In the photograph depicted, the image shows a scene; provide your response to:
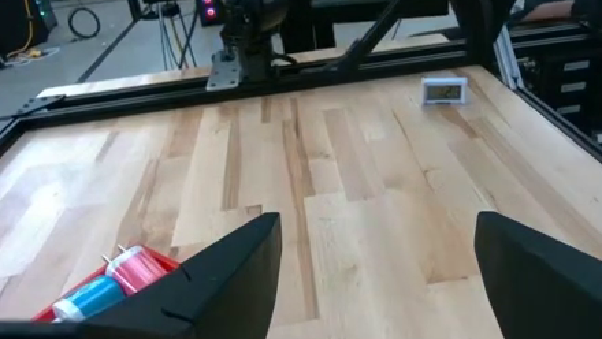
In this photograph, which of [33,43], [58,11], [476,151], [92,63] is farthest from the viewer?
[58,11]

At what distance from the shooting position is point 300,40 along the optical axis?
3.322 feet

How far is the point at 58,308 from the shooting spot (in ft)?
0.96

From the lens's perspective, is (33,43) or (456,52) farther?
(33,43)

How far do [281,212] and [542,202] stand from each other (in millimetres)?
255

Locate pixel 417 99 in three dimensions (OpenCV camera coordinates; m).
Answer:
(0.169, -0.101, 0.622)

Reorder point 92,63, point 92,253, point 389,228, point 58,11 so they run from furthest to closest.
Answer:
1. point 58,11
2. point 92,63
3. point 92,253
4. point 389,228

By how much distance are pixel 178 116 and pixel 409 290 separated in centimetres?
46.1

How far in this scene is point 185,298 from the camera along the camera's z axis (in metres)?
0.07

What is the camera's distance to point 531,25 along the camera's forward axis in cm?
75.0

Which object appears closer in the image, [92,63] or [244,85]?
[244,85]

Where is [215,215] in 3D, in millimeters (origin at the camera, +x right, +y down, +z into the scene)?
(-86, 46, 466)

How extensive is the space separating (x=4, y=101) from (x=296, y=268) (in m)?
3.54

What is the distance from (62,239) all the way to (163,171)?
0.13 m

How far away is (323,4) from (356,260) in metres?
0.71

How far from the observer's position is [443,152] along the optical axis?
1.646 feet

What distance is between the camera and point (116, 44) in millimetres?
3883

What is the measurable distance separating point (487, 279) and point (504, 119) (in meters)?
0.50

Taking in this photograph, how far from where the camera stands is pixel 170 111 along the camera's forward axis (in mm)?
697

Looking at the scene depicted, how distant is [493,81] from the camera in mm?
636

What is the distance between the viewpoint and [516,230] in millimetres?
89

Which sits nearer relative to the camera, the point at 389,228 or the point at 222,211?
the point at 389,228

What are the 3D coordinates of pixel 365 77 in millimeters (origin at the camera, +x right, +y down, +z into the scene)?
(105, -148, 700)
